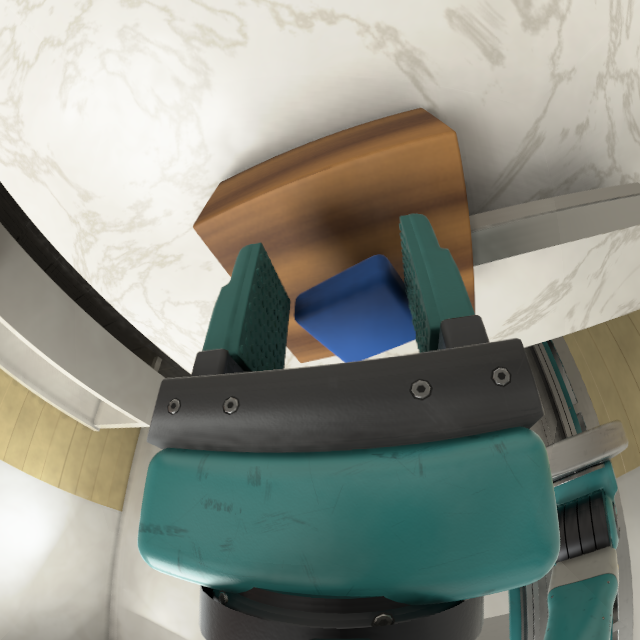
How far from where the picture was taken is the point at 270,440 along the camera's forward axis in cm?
6.2

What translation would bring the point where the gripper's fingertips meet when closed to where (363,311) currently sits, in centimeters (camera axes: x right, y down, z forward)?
(1.1, 2.0, 0.5)

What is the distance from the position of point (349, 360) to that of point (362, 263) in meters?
0.056

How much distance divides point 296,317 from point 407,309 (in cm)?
5.0

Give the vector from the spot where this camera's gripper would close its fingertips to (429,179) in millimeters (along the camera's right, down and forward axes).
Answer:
(44, -42, 2)

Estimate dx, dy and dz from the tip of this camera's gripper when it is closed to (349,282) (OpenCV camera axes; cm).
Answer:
(0.4, 0.8, 0.0)

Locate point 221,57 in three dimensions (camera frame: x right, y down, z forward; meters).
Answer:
(-0.056, -0.149, 0.126)

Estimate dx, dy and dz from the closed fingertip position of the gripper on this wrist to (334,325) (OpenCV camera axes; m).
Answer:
(-0.001, 0.026, 0.012)

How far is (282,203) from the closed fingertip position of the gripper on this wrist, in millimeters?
44

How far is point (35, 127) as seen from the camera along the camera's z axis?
132 mm

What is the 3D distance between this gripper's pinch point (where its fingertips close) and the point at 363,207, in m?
0.037

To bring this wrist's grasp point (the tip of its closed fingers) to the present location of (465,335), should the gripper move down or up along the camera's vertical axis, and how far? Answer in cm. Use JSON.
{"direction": "down", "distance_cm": 2.8}

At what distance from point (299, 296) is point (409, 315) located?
0.051m

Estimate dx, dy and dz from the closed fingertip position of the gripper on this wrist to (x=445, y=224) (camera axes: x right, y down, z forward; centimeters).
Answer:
(5.8, -2.6, 2.0)

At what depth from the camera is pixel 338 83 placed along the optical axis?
0.464 ft

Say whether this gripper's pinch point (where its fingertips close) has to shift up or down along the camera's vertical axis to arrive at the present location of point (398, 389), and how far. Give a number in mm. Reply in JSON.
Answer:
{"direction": "down", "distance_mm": 38}

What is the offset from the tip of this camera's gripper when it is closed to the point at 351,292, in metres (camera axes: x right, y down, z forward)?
(0.005, 0.013, -0.002)

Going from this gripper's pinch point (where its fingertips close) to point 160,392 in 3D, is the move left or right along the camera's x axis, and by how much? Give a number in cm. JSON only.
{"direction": "left", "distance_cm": 5.2}

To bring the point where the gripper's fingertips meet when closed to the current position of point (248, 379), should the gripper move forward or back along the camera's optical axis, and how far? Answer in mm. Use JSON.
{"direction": "back", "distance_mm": 56}

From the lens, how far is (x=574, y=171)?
6.39 inches
